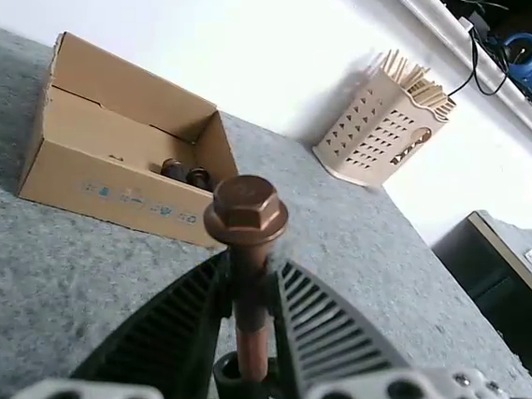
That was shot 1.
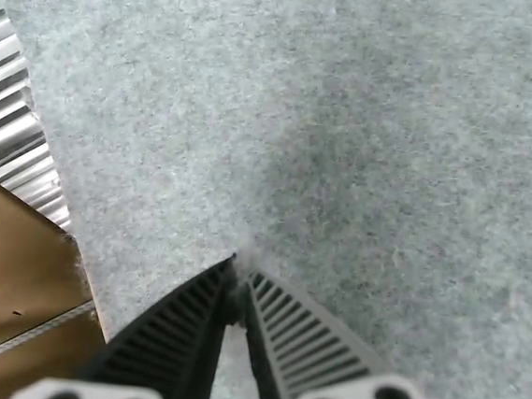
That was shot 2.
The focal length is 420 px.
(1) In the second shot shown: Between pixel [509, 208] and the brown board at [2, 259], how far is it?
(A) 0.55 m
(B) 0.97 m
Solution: A
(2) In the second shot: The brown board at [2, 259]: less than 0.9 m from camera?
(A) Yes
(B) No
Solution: A
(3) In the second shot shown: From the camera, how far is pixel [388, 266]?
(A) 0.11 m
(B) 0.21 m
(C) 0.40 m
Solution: B
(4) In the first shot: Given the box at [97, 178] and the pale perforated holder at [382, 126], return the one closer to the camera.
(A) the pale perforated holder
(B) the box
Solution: B
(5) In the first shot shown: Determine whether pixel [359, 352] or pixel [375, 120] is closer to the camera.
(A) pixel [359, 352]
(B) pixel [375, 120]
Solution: A
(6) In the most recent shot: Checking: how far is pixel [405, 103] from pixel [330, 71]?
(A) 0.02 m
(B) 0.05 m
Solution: B
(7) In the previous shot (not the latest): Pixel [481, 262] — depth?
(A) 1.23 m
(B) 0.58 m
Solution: A
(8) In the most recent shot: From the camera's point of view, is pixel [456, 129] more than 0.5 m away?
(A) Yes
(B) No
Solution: B
